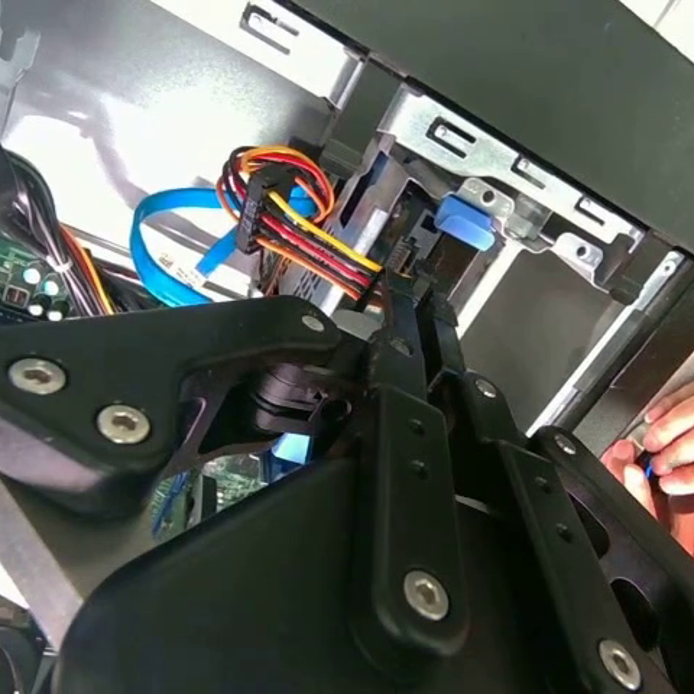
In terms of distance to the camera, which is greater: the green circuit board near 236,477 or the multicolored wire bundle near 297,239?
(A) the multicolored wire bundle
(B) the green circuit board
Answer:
(B)
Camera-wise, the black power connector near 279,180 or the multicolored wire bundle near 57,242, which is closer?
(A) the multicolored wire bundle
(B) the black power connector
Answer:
(B)
